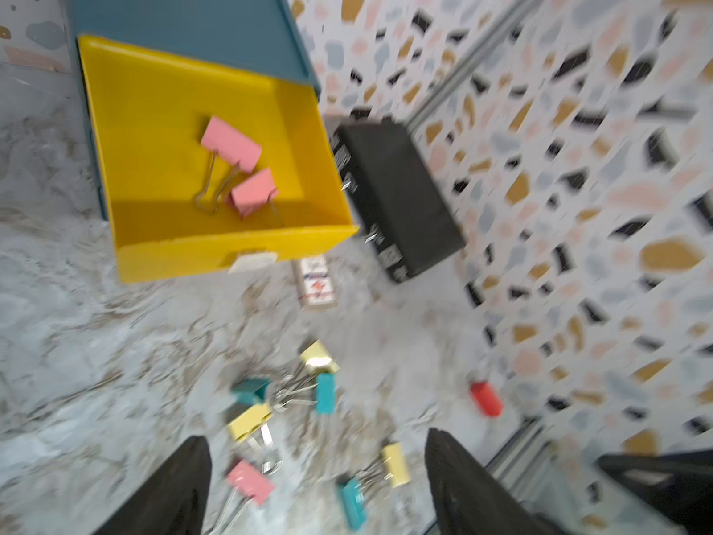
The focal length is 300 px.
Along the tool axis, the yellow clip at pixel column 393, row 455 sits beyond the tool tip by 22 cm.
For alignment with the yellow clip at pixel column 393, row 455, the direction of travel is right.
